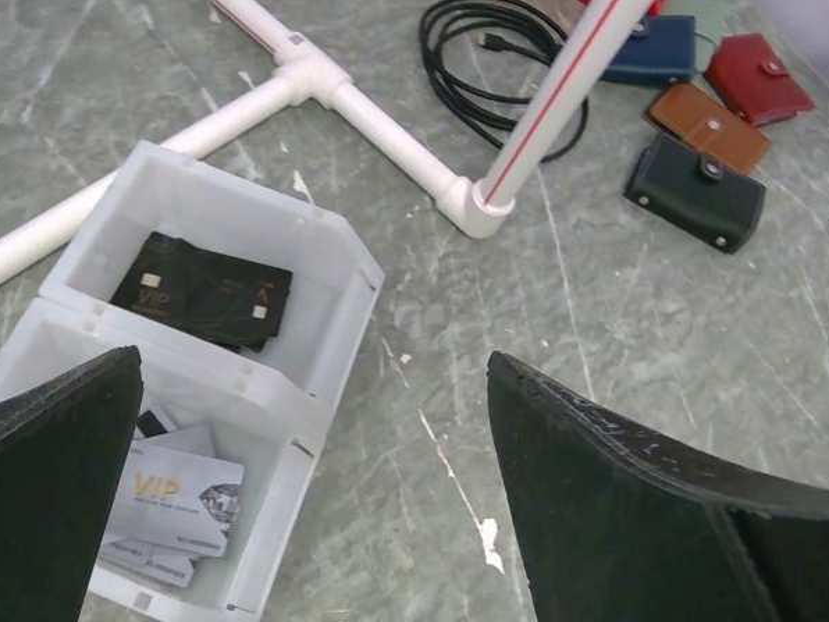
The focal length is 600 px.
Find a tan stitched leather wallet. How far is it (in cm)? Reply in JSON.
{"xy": [683, 113], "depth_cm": 56.2}
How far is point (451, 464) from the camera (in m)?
0.405
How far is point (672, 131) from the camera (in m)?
0.566
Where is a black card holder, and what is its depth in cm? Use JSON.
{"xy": [683, 184], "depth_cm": 51.3}
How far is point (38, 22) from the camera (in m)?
0.513
